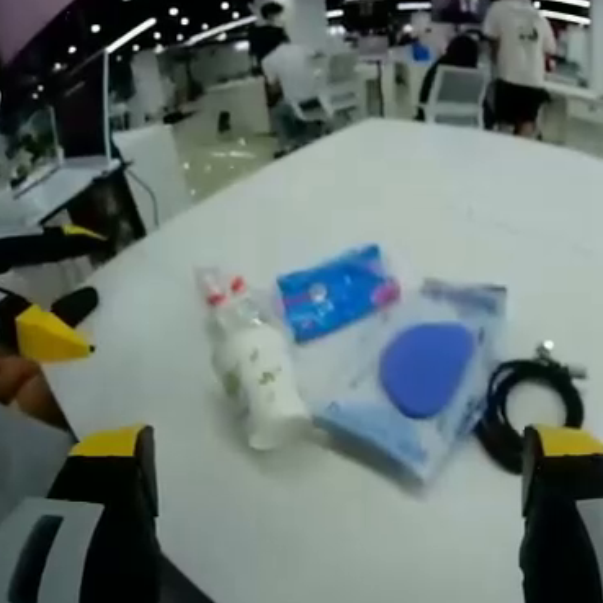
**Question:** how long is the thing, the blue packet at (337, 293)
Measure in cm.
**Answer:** 12.3 cm

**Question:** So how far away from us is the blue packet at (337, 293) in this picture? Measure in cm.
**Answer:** 37.2 cm

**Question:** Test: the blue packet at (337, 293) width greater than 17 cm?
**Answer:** no

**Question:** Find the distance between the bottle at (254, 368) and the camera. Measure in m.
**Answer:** 0.251 m

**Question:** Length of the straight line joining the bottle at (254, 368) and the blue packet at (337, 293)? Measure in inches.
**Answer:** 5.8 in

